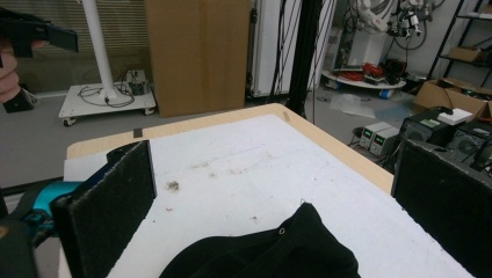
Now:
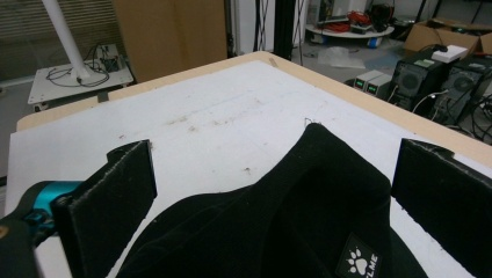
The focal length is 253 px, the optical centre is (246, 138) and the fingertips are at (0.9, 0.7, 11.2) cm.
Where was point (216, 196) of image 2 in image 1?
[227, 240]
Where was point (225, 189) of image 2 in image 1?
[235, 233]
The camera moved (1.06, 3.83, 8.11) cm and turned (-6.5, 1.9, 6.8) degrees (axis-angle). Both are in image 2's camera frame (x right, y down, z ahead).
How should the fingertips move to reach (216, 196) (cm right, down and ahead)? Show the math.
In image 1: (227, 240)
Lens distortion: small
Corrected for the turn = (227, 240) rotated by (6.5, -1.9, -6.8) degrees = (230, 210)
Shift in x = 230 - 216 = 14 px
Pixels from centre = 230 - 246 = -16 px
Depth = (focal length * move right - pixels from centre * move ahead) / shift = (253 * 1.06 - (-16) * 8.11) / 14 = (268.18 - (-129.76)) / 14 = 397.94 / 14 = 28.4 cm
Right of the camera = (x - centre x) * depth / focal length = (216 - 246) * 28.4 / 253 = -3.4 cm
Down from the camera = (y - centre y) * depth / focal length = (196 - 138) * 28.4 / 253 = 6.5 cm
From the fingertips = (right, down, depth) - fingertips = (-3.4, 6.5, 28.4) - (0.9, 0.7, 11.2) = (-4.3, 5.8, 17.2) cm
Would closing now pinch that exact spot? no
